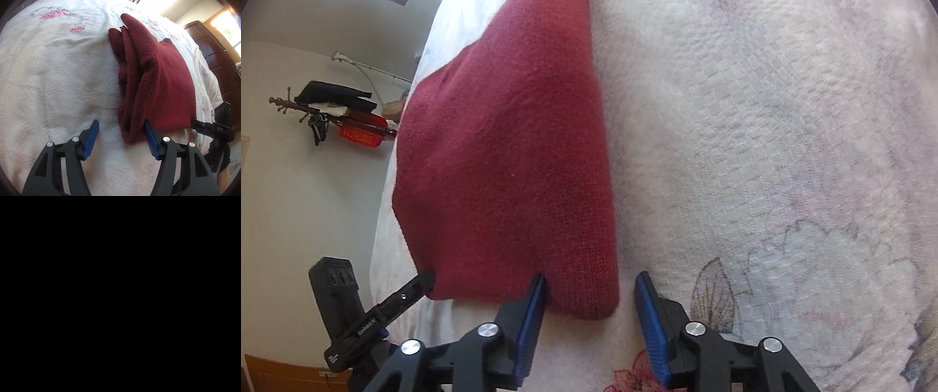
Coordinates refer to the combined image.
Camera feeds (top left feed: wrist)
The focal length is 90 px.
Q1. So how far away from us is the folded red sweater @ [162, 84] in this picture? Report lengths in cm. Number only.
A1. 13.1

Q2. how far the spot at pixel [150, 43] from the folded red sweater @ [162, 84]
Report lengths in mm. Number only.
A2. 66

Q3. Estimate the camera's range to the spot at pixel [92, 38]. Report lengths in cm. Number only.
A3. 16.2

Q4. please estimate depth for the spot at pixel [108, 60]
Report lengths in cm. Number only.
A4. 16.1

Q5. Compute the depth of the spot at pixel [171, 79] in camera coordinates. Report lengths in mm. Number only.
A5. 151

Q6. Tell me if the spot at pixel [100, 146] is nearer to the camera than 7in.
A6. yes

